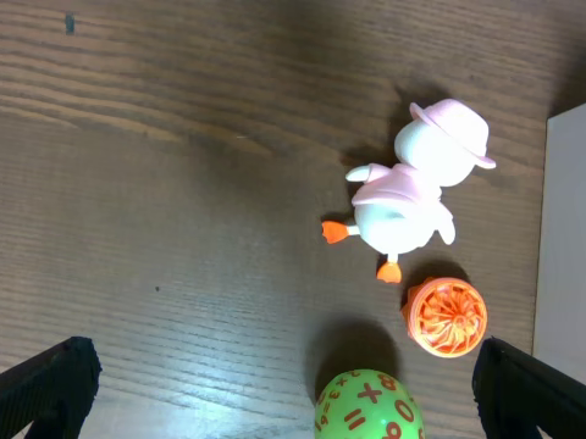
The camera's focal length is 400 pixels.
- If the gripper moved right, as seen from its wrist camera, would that carry it toward the duck?
- Yes.
- In normalised coordinates running from -1 at the right edge to +1 at the left edge, is the duck's horizontal coordinate positive or negative?
- Negative.
